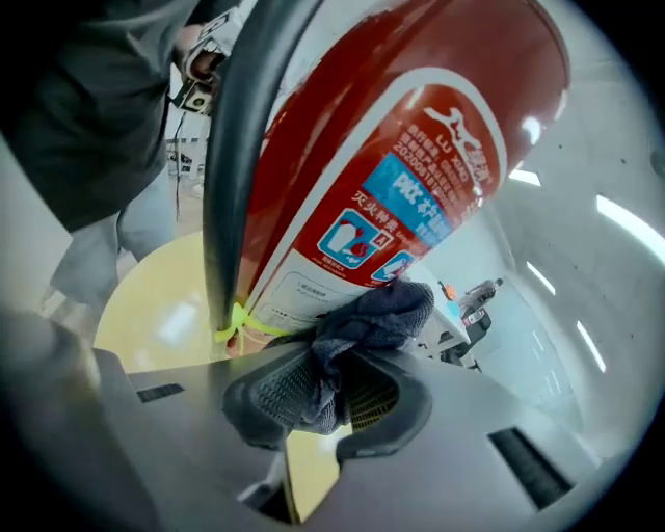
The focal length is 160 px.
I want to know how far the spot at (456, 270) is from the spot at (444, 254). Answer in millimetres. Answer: About 775 mm
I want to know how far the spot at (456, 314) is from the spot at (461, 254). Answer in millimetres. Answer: About 4199 mm
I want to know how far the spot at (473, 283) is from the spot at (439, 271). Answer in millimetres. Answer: About 1404 mm
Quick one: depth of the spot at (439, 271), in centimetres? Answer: About 440.6 cm
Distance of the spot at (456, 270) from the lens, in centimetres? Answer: About 420.4 cm
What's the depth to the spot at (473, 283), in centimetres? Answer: About 416.5 cm
